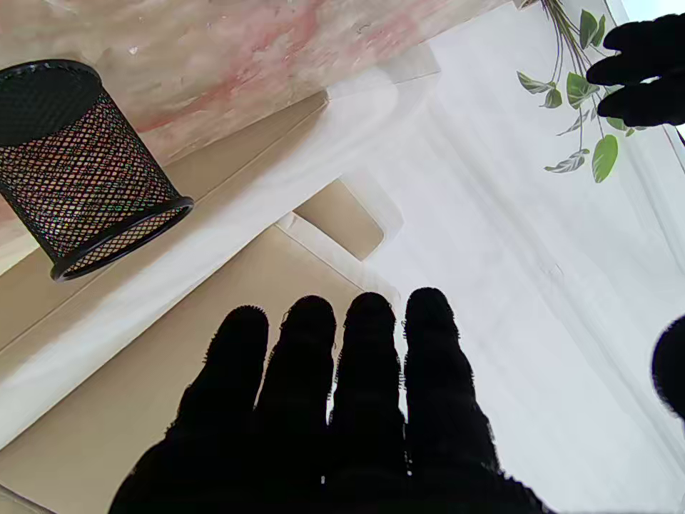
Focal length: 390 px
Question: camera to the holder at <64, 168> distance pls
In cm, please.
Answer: 21.2 cm, roughly.

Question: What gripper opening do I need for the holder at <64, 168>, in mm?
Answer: Probably around 80 mm.

